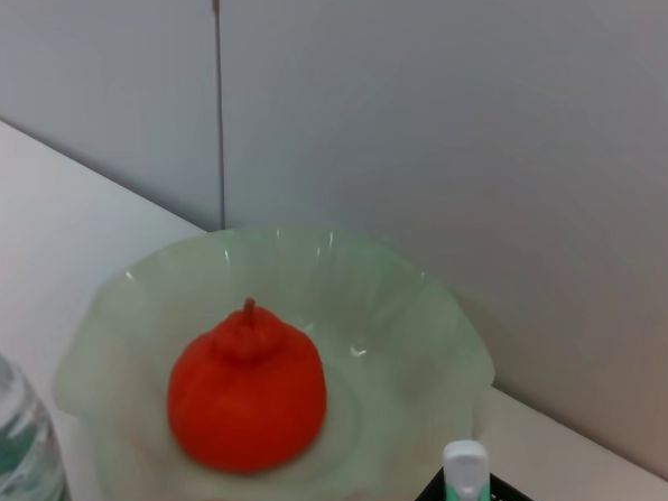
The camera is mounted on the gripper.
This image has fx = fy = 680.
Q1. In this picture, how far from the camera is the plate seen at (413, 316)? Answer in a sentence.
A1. The camera is 40.7 centimetres from the plate seen at (413, 316).

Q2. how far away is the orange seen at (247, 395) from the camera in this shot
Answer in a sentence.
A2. It's about 33.3 centimetres away.

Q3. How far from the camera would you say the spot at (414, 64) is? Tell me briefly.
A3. About 36.0 centimetres.

